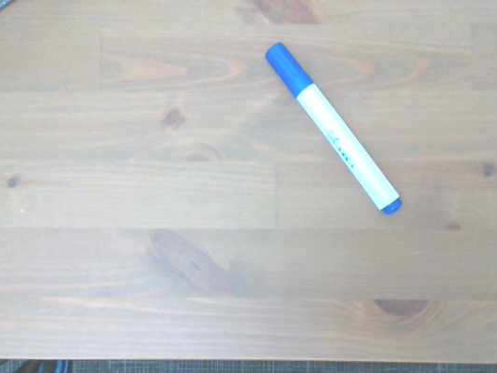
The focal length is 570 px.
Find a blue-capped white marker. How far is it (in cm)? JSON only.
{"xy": [386, 197], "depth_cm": 36.2}
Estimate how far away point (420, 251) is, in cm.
37.6
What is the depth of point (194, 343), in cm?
37.9
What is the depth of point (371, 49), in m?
0.38
